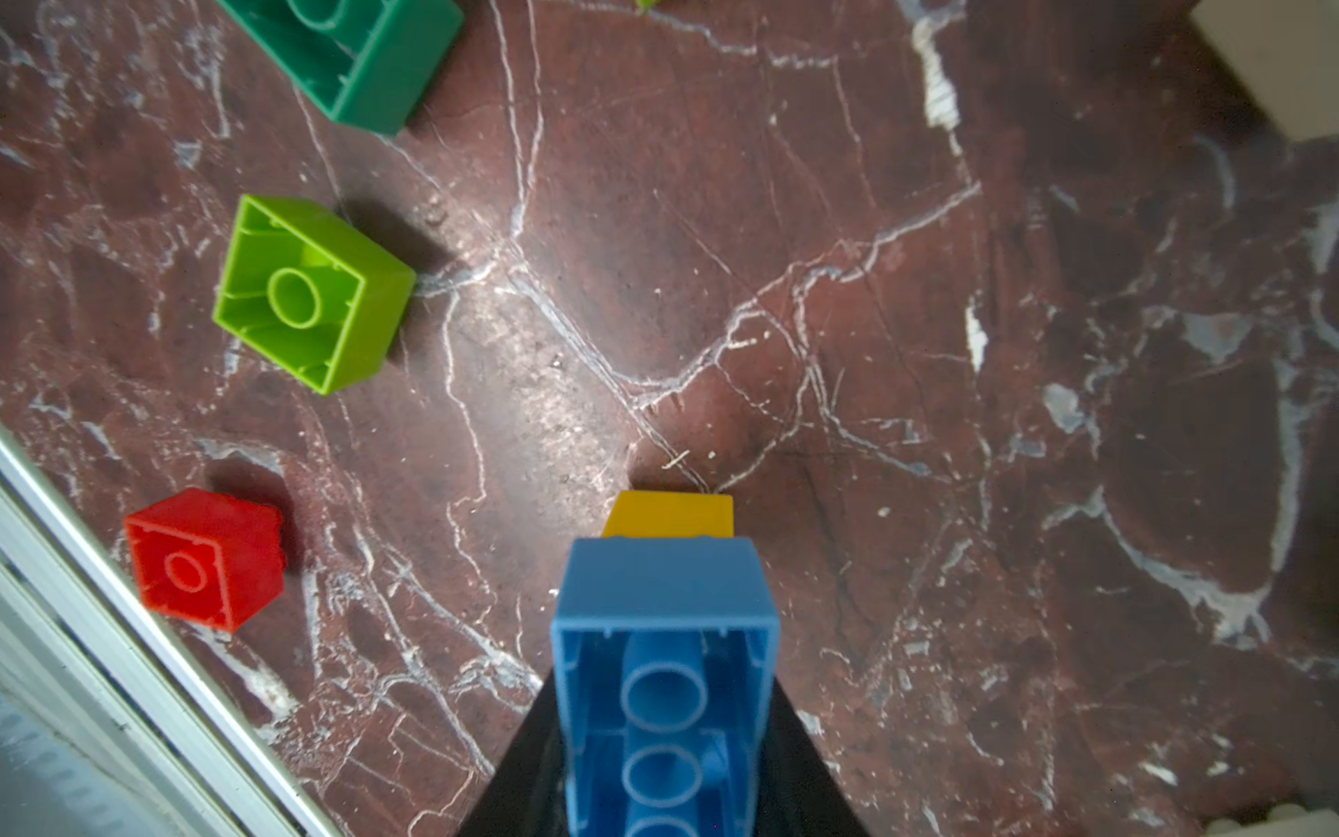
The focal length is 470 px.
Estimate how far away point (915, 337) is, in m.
0.12
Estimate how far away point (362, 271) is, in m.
0.11
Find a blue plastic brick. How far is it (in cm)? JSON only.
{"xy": [667, 623], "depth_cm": 6.6}
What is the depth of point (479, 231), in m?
0.12
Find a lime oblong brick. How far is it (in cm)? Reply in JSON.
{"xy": [314, 289], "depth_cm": 11.0}
